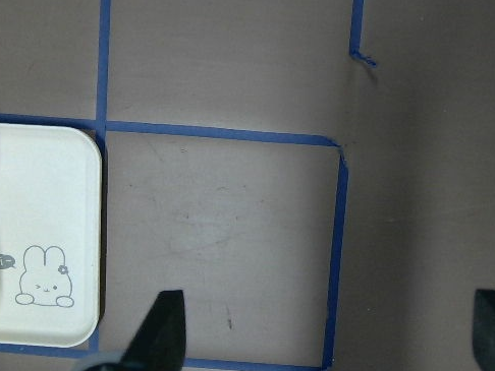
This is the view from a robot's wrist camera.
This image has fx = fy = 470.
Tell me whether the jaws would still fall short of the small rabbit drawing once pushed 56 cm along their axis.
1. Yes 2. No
2
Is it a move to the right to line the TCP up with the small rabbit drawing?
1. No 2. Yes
1
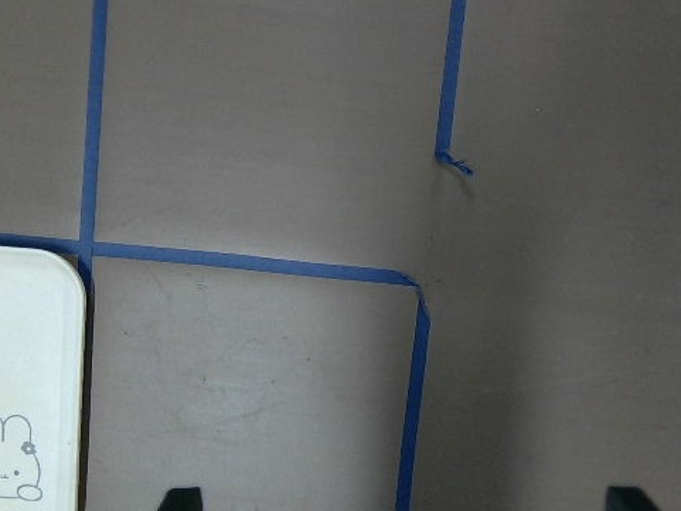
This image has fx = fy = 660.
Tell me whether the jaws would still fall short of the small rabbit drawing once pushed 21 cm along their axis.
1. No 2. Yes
2
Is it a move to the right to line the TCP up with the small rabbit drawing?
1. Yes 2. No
2
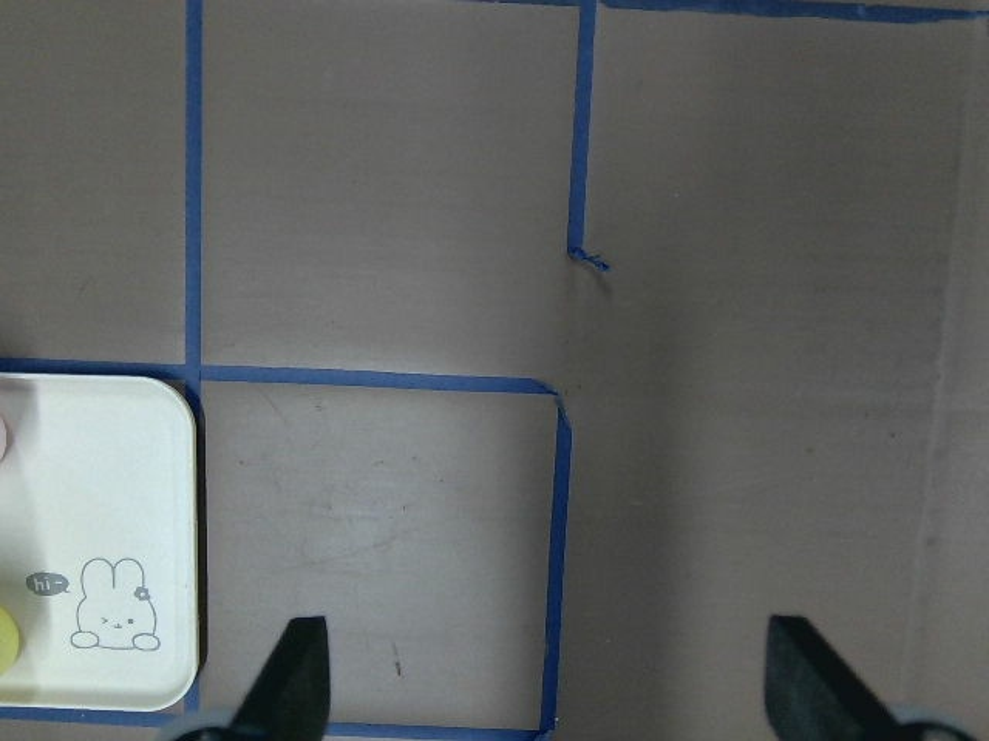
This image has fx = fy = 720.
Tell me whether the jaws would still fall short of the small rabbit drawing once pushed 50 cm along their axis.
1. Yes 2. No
2
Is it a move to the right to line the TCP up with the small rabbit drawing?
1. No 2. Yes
1
